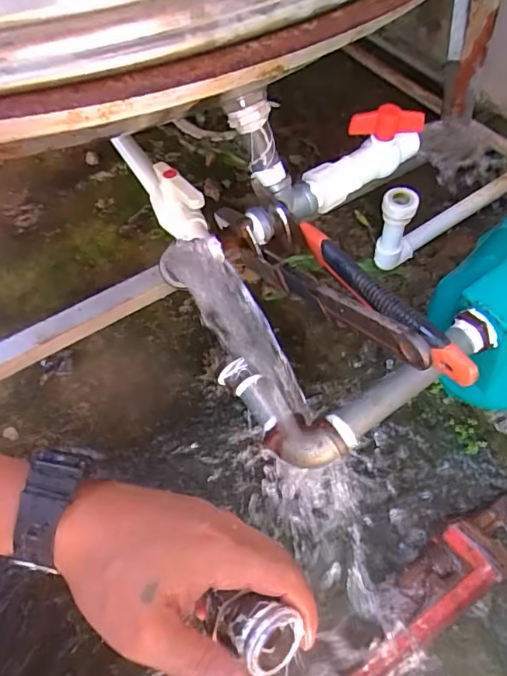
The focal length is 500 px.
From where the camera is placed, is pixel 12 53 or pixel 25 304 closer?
pixel 12 53

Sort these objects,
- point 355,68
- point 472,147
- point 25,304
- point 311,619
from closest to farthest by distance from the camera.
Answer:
1. point 311,619
2. point 472,147
3. point 25,304
4. point 355,68

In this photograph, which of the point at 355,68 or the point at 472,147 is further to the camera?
the point at 355,68

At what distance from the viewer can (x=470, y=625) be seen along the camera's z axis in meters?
0.489

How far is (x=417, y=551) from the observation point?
0.522 meters

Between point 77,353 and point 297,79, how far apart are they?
60.9cm

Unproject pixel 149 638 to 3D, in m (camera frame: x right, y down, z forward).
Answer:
(-0.050, 0.146, 0.244)

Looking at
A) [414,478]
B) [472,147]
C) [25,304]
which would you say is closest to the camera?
[414,478]

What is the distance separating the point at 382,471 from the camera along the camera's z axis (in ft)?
1.853

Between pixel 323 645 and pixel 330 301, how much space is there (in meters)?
0.338

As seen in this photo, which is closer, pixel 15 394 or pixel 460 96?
pixel 460 96

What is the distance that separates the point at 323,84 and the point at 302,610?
88.4cm

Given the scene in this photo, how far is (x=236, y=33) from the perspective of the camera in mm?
289

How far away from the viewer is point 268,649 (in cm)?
26.5

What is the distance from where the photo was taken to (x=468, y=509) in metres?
0.540

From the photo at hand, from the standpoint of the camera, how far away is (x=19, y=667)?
1.650 feet

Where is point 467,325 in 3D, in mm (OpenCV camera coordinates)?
(166, -9, 392)

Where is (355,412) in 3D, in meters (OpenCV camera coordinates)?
(0.076, 0.056, 0.377)

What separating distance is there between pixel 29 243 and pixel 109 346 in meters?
0.264

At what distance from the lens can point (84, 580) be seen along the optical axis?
0.843ft

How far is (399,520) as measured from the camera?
528mm

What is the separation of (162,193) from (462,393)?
0.365 metres

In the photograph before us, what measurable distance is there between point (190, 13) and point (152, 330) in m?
0.468
